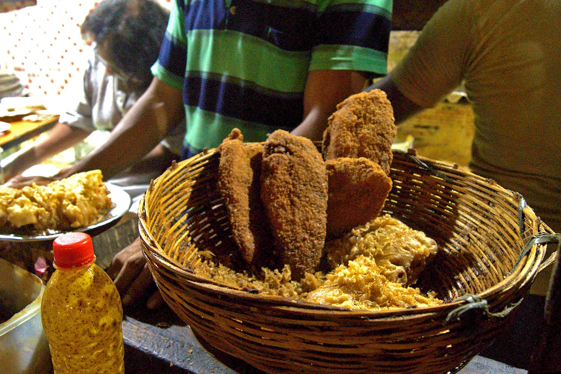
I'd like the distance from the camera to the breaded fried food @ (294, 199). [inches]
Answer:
20.1
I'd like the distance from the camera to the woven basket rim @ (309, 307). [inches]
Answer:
12.8
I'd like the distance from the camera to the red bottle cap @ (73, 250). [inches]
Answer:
14.4
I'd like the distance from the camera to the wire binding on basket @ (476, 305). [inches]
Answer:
12.6
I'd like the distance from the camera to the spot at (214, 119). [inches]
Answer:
30.1
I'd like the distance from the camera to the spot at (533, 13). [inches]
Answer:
23.3
